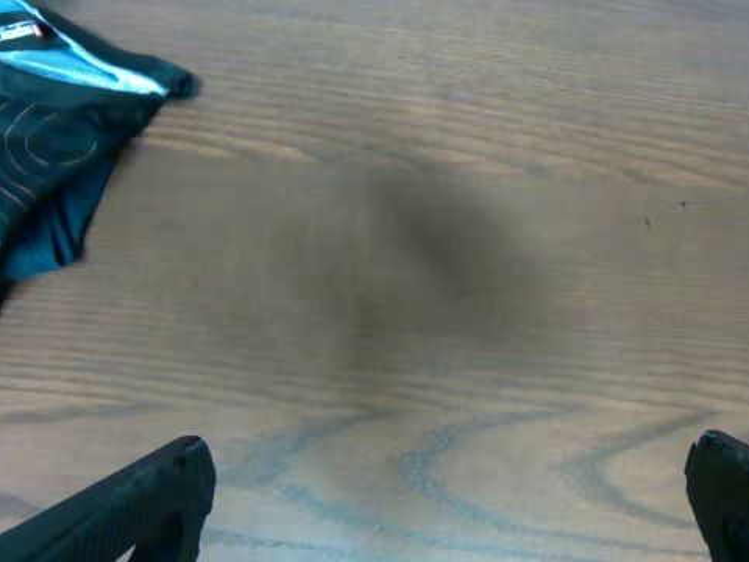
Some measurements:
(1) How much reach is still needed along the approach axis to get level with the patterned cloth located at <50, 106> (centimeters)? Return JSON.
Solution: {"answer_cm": 24.6}
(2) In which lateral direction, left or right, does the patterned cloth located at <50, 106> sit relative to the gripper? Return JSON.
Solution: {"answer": "left"}
